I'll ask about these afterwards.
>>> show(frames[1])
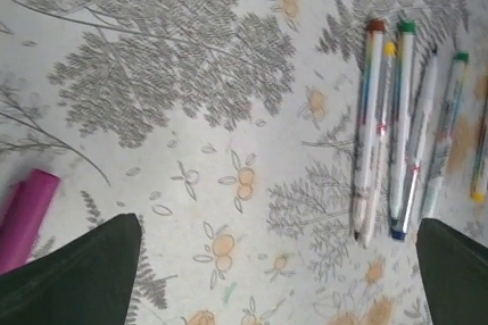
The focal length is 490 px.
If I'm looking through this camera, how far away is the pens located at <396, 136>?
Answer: Close to 32.1cm.
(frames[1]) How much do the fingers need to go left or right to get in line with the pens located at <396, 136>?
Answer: 7.3cm right, more or less.
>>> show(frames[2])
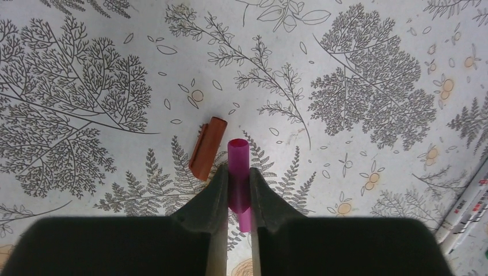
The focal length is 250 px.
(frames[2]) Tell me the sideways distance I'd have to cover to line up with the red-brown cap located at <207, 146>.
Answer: 2.2cm left.
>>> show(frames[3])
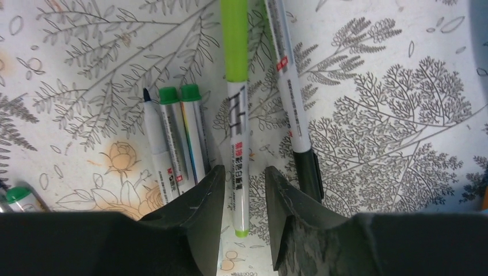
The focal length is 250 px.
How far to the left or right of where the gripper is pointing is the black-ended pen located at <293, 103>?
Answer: Best guess: 2.5cm right.
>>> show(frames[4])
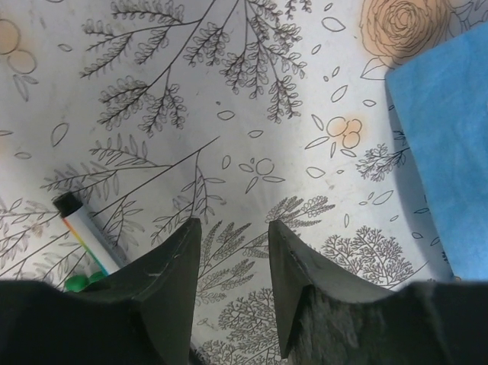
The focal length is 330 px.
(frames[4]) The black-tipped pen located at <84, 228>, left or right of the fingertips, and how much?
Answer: 6.3cm left, more or less.
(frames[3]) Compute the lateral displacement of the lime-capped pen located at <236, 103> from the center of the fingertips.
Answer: About 0.4cm left, I think.
